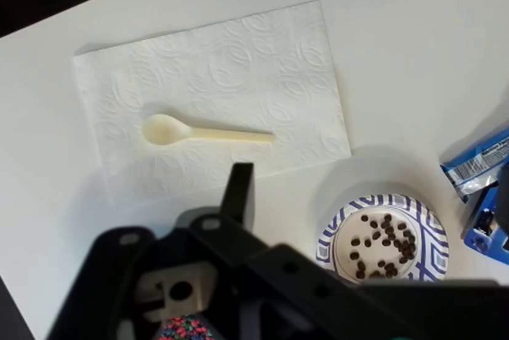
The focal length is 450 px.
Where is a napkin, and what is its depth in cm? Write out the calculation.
Location: (237, 74)
Endpoints: (93, 134), (334, 79)
Apparent size = sqrt((334 - 93)**2 + (134 - 79)**2) = 247 px
Physical size ~ 28.4 cm
Depth = focal length * physical size / apparent size = 450 * 28.4 / 247 = 51.7 cm
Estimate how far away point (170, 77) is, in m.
0.514
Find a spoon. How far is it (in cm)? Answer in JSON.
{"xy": [166, 130], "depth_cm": 51.9}
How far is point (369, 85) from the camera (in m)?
0.518
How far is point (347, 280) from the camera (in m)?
0.548
